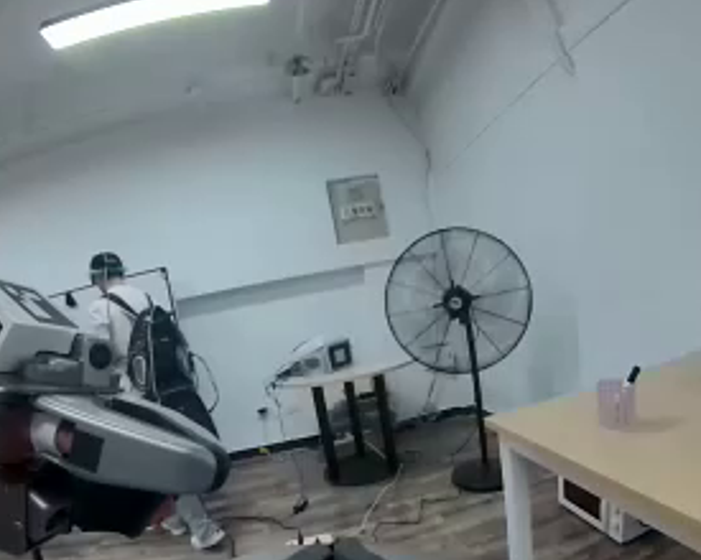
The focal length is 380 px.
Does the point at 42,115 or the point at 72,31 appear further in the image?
the point at 42,115

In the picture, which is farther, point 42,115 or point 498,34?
point 42,115

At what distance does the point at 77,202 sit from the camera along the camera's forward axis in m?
3.08

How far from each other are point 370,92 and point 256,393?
9.363 ft

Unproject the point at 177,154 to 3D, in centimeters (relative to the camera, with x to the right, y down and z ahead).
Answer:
(-150.5, -115.0, 320.9)

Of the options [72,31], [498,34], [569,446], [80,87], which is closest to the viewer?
[569,446]

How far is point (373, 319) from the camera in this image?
323.5 centimetres

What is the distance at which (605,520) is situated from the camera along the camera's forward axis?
120.2 cm

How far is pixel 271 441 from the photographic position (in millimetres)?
3038

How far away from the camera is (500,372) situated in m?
2.85

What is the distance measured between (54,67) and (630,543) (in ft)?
14.69

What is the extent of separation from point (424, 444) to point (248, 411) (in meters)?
1.49

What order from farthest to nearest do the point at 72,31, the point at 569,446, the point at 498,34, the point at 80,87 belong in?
1. the point at 80,87
2. the point at 498,34
3. the point at 72,31
4. the point at 569,446

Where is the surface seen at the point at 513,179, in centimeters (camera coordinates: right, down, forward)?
(102.7, -65.7, 236.1)

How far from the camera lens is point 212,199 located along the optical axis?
125.56 inches

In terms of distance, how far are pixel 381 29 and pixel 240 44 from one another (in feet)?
3.45

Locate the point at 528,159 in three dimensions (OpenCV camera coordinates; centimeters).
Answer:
(104.9, -73.9, 218.1)

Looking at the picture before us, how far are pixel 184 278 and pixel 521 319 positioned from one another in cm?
257.7

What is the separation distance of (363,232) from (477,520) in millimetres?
2356

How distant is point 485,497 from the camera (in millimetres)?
1790

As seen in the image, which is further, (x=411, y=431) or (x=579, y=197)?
(x=411, y=431)

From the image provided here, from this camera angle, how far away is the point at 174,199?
3.16 metres

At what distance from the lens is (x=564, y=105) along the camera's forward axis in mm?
1797
